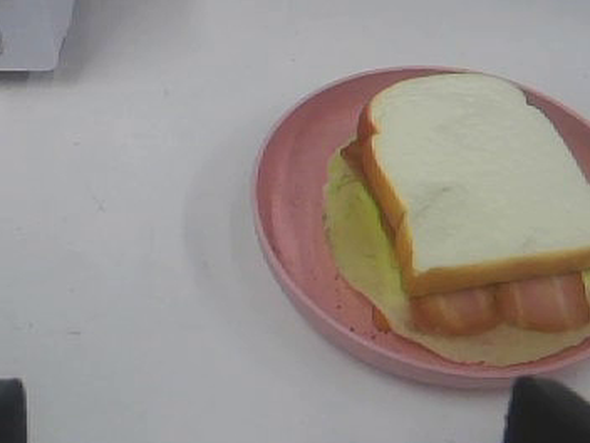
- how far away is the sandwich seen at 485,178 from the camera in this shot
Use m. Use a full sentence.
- The sandwich seen at 485,178 is at a depth of 0.417 m.
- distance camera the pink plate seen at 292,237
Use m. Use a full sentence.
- The camera depth at the pink plate seen at 292,237 is 0.435 m.
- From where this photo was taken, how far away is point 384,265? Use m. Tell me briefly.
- The depth of point 384,265 is 0.409 m.
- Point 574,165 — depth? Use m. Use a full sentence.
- From where the picture was taken, point 574,165 is about 0.425 m away.
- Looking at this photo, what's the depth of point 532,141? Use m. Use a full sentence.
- From the viewpoint of this photo, point 532,141 is 0.435 m away.
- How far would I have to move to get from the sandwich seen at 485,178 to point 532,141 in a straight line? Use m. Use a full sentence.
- Measured in 3D, the distance from the sandwich seen at 485,178 to point 532,141 is 0.039 m.
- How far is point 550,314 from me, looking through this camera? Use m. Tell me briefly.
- The camera depth at point 550,314 is 0.388 m.
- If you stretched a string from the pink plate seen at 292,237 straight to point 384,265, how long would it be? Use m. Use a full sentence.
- Point 384,265 lies at a distance from the pink plate seen at 292,237 of about 0.054 m.
